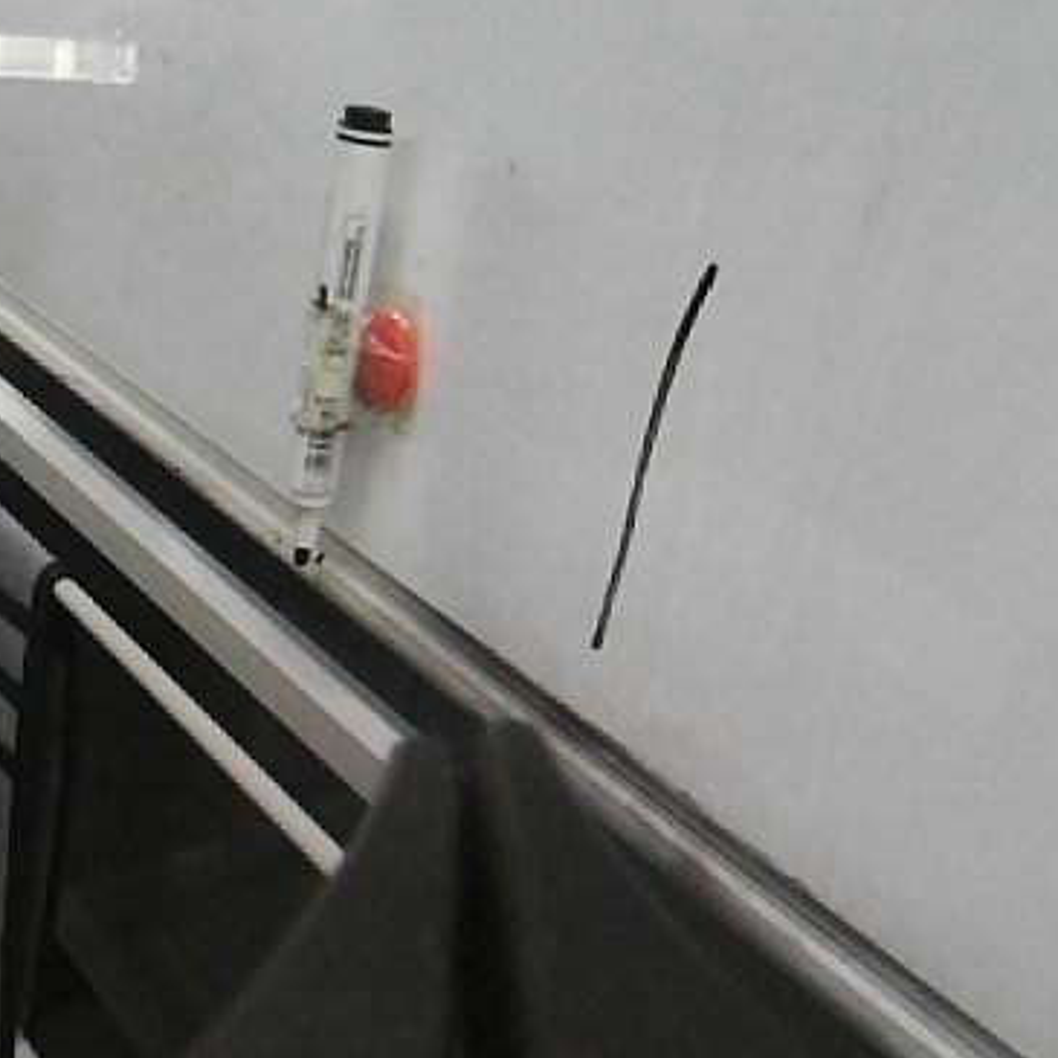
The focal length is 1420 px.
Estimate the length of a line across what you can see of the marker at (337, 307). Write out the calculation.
Physical size ≈ 13.4 cm
Edge pixels: (299, 564), (368, 108)
Size in pixels = √((368 - 299)² + (564 - 108)²) = 461 px
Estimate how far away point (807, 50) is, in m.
0.29
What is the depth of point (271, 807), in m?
0.49
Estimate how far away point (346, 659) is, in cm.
45.8
